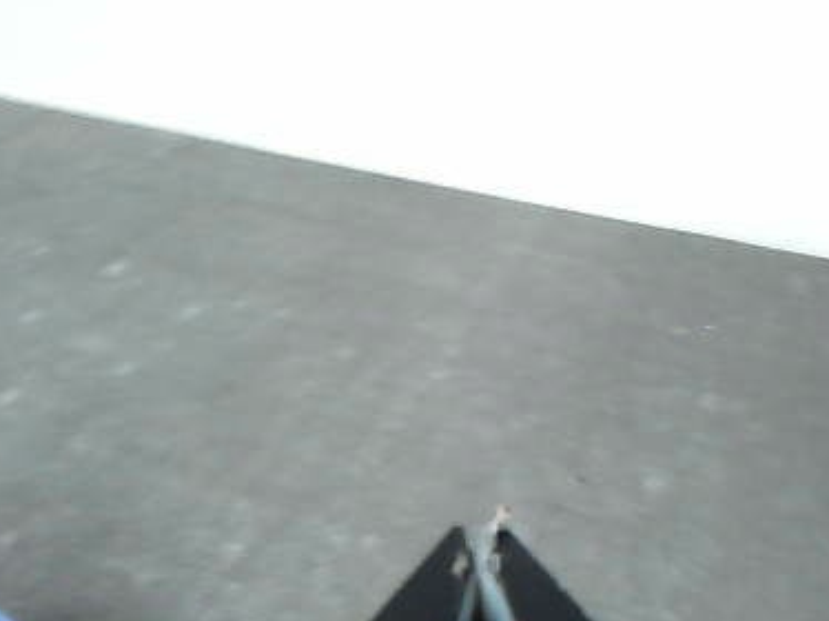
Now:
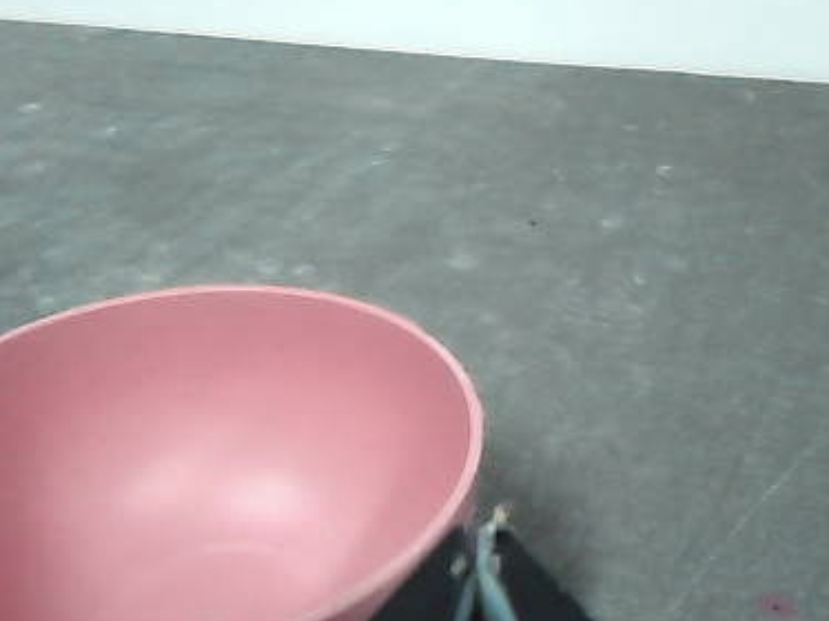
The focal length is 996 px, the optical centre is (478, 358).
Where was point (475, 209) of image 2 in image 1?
[530, 459]
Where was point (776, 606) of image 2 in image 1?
out of view
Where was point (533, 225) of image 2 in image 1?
[583, 487]
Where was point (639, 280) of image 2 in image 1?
[678, 581]
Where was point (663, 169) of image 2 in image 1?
[710, 404]
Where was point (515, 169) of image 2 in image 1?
[569, 395]
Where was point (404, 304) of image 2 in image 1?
hidden
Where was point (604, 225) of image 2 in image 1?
[649, 492]
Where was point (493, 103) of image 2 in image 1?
[551, 284]
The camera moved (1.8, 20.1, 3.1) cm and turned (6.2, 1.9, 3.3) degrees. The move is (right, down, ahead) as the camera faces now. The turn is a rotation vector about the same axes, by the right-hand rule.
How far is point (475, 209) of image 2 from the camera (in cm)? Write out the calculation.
Same point in image 1: (530, 459)
Lens distortion: small
With the camera's turn undone = (530, 459) rotated by (-6.2, -1.9, -3.3) degrees = (506, 567)
Parallax in y = 567 - 209 = 358 px
Pixels from centre = 567 - 358 = 209 px
Depth = (focal length · move down - pixels from centre · move ahead) / parallax = (996 · 20.1 - 209 · 3.1) / 358 = (20019.6 - 647.9) / 358 = 19371.7 / 358 = 54.1 cm
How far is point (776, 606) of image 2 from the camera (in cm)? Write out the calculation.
Same point in image 1: out of view, so can't triangulate
Estimated depth ≈ 29.6 cm
